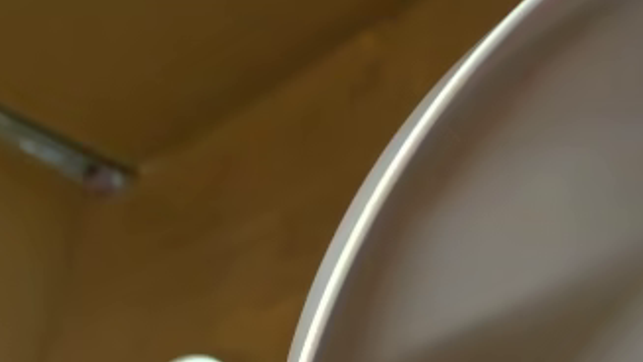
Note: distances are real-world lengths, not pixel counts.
* **Distance (the point at (148, 278), the point at (408, 14)):** 14.3 in
* **range to the point at (331, 235):** 19.7 in
* **the point at (640, 357) distance from lens:** 4.0 in
* **real distance the point at (331, 235) to the point at (640, 357):** 15.8 in
* **the point at (148, 278) observed depth:** 25.9 in
* **the point at (423, 252) camera distance:** 3.4 in
* **nearest to cam (the point at (384, 296)|the point at (18, 158)):** the point at (384, 296)
* **spatial distance the point at (18, 158) to the point at (384, 296):** 33.0 in
